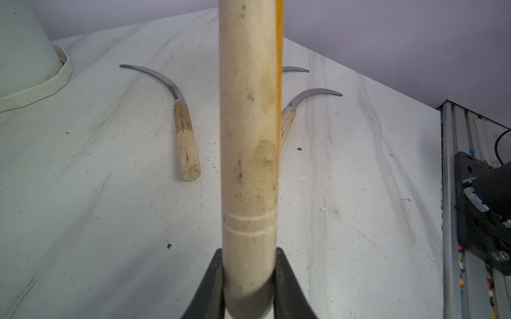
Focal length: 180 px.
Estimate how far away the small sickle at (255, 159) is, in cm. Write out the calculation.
True size ≈ 2.0 cm
Edge pixels: (220, 159), (279, 159)
Apparent size = 279 − 220 = 59 px
Depth = focal length × true size ÷ apparent size = 180 × 2.0 ÷ 59 = 6.1 cm
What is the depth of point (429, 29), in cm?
42.4
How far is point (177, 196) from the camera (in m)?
0.211
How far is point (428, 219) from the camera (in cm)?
24.6
